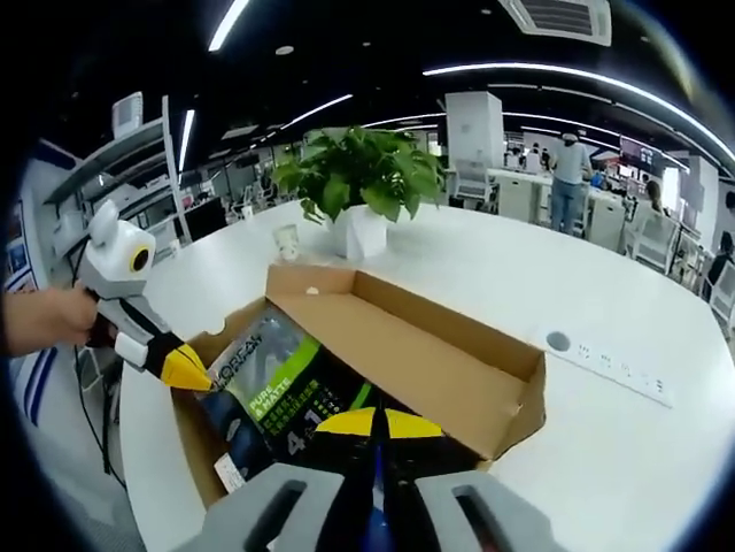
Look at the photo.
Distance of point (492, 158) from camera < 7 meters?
yes
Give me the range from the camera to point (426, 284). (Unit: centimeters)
roughly 43.9 centimeters
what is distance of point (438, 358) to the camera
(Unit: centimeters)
roughly 23.7 centimeters
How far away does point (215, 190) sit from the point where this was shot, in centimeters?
roughly 481.6 centimeters
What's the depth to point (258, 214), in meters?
roughly 1.360 meters
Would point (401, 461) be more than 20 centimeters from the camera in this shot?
no
